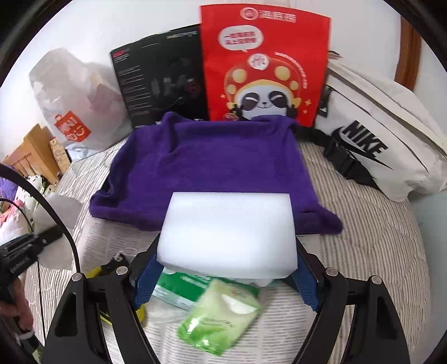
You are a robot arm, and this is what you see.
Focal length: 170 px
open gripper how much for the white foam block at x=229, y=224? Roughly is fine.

0.05 m

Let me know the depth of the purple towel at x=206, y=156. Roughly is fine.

Roughly 0.31 m.

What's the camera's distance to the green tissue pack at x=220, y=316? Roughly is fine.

The green tissue pack at x=220, y=316 sits about 0.13 m away.

